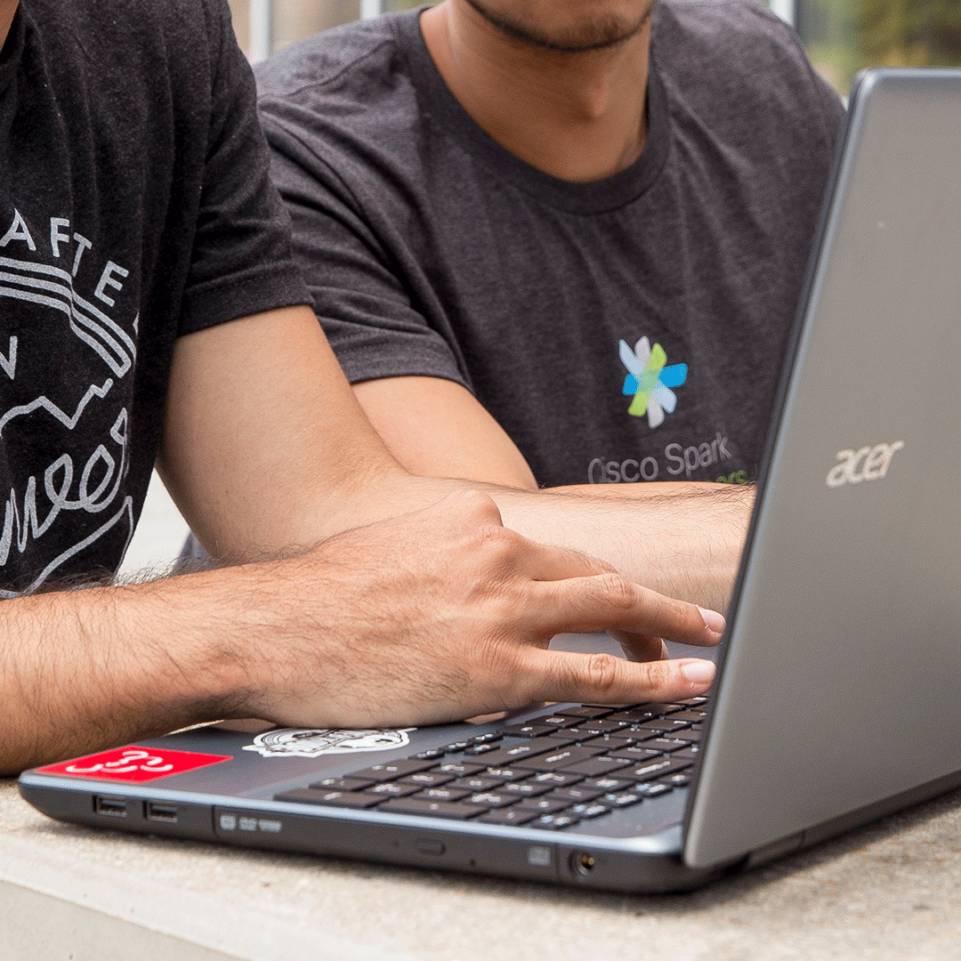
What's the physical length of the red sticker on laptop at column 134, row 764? 7.3 centimeters
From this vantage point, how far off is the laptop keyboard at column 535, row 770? 68.2 centimeters
